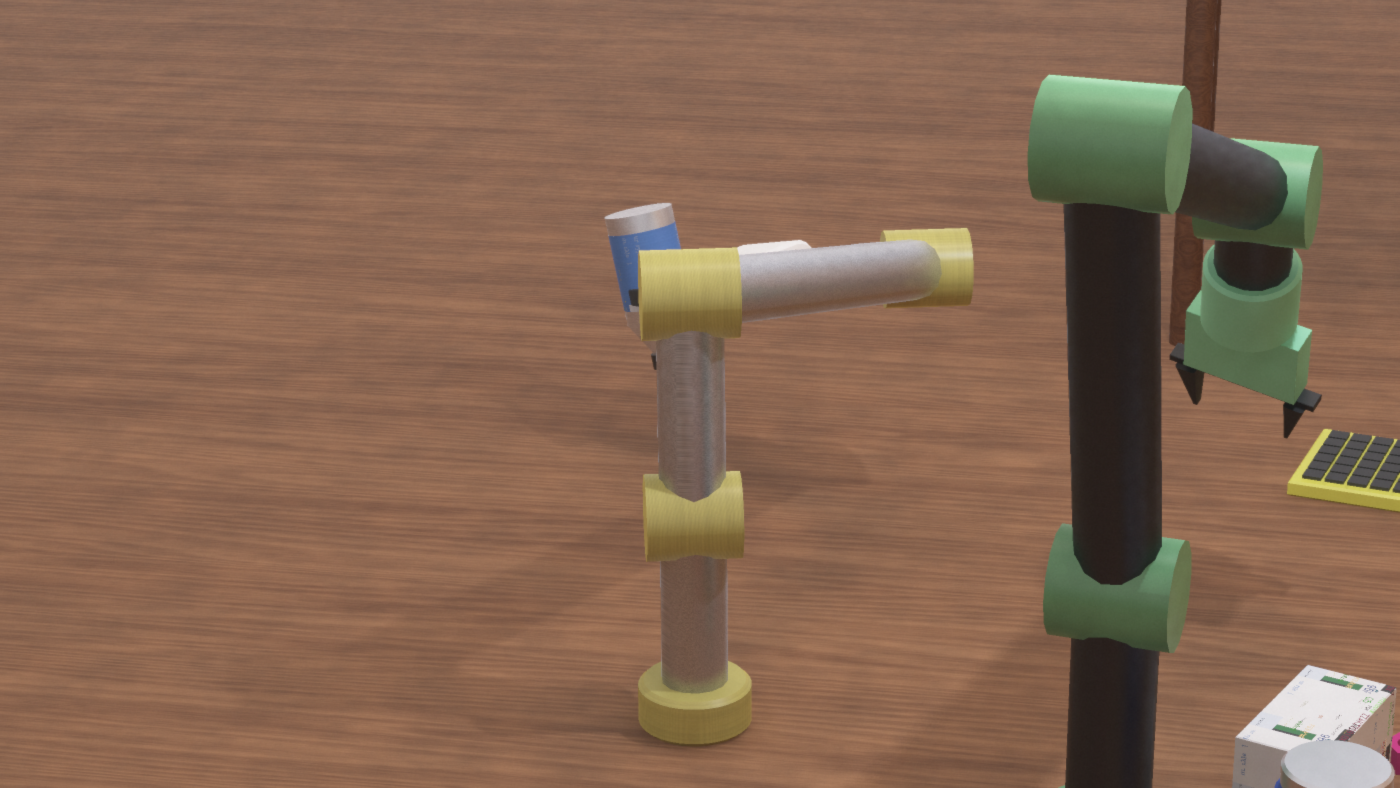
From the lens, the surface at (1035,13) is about 4.02m away.
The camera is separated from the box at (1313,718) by 1.89m.
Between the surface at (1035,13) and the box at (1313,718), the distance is 2.25m.
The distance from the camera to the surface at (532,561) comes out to 2.32m.
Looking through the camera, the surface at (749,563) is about 2.31m away.
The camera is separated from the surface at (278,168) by 3.35m.
